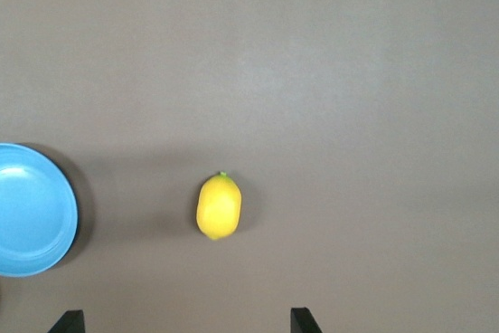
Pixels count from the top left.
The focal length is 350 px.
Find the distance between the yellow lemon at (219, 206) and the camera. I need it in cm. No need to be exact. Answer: 45cm
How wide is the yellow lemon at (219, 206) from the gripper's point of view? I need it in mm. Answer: 60mm
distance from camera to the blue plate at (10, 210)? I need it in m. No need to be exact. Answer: 0.51m
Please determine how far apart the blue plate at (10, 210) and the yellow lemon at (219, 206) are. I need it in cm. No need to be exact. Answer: 31cm
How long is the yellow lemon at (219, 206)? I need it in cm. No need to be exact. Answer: 9cm
